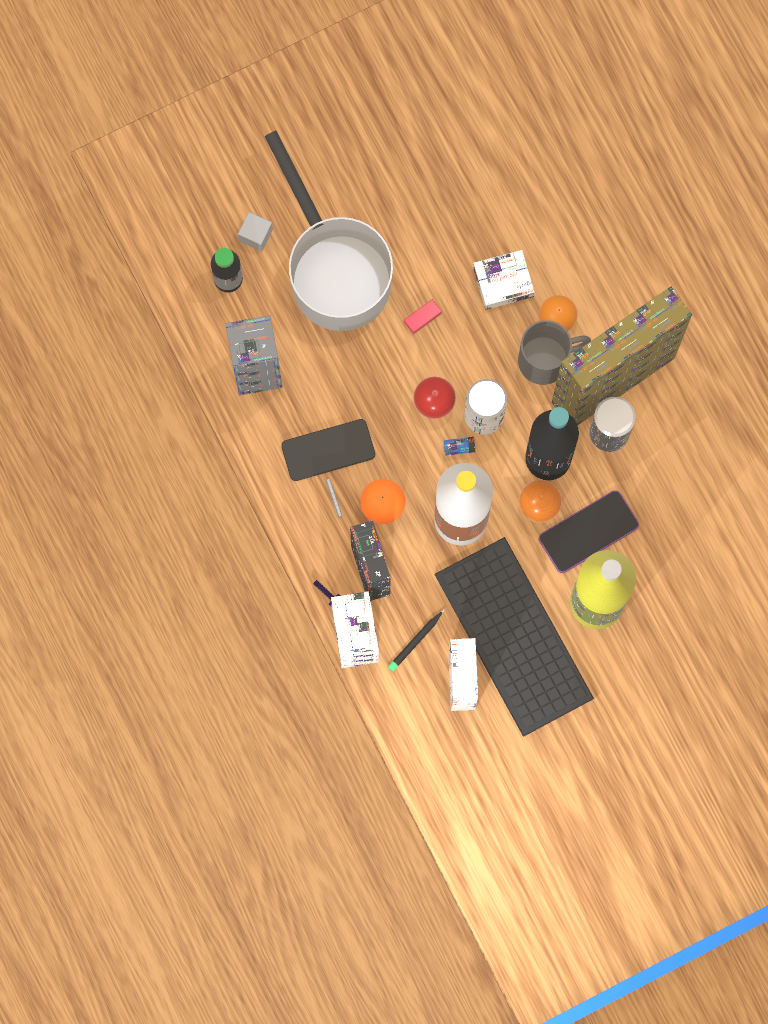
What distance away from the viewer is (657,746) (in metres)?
4.67

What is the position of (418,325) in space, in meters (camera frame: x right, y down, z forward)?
(0.057, -0.308, 4.787)

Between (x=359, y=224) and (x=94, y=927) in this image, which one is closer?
(x=359, y=224)

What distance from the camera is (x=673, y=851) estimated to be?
15.203 feet

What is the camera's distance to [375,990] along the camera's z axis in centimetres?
539.1

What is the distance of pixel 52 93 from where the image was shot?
5730 millimetres

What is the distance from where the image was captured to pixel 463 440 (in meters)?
4.74

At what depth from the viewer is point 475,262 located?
4.79 metres

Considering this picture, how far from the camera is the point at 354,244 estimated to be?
15.828 ft

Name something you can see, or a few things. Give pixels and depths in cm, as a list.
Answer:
- can [612,424]: 464.4 cm

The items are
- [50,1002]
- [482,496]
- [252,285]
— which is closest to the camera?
[482,496]

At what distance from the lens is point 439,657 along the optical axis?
184.82 inches

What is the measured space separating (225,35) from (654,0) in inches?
45.12

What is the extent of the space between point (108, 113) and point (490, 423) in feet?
4.64

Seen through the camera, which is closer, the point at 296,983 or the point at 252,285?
the point at 252,285

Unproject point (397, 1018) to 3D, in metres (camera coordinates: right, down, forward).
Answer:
(0.025, 0.942, 5.381)

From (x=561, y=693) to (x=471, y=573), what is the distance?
0.24 m

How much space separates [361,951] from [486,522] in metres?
1.11
